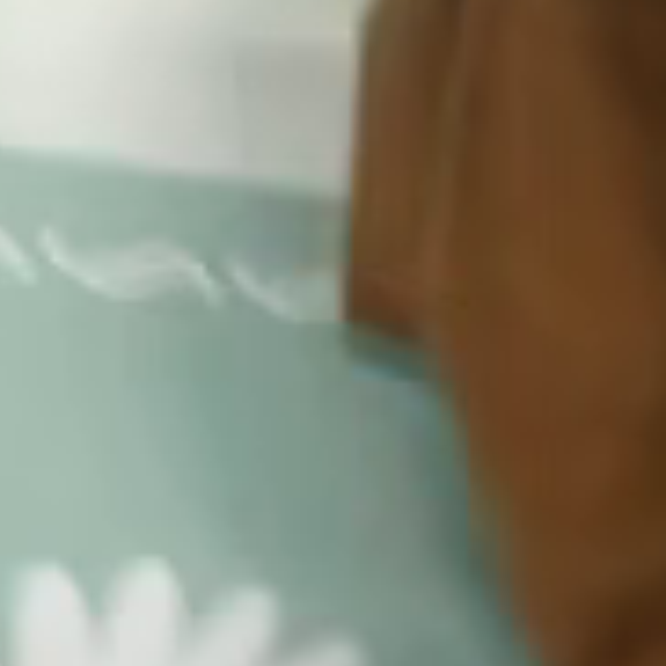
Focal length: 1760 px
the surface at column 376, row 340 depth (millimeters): 332
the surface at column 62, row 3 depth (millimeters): 310
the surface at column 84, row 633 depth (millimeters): 313
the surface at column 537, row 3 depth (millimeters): 314
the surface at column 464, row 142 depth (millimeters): 318
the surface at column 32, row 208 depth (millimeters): 309
